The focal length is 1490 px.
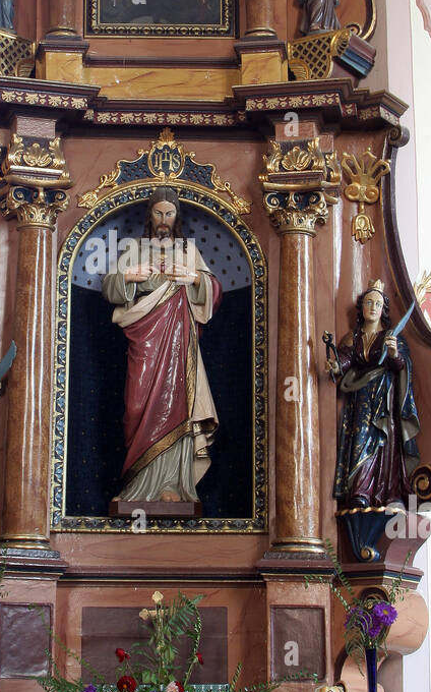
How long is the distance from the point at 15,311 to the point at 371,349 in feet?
6.37

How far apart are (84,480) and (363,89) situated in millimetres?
2680

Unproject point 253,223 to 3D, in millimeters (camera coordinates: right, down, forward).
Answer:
(213, -687, 8334)

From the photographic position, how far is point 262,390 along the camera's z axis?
817cm

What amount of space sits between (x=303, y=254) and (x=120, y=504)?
167cm

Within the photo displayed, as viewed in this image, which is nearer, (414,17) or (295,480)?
(295,480)

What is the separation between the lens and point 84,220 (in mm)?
8255

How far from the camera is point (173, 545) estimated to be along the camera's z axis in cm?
796

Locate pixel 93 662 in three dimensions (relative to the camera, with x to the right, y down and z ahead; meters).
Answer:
(-0.64, 1.65, 7.76)

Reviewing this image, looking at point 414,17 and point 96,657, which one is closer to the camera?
point 96,657

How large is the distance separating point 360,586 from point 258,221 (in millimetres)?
2075

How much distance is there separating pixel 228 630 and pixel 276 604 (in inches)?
13.9

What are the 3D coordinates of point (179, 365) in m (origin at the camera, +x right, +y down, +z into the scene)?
(-0.20, 0.11, 8.03)

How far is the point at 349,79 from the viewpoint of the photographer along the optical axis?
8.14 metres

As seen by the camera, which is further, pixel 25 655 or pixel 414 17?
pixel 414 17

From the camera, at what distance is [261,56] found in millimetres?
8350

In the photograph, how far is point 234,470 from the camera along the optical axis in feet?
26.8

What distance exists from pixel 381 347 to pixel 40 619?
2.32 m

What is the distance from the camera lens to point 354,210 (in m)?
8.50

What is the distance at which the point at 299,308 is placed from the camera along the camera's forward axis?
8.05m

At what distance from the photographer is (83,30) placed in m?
8.53
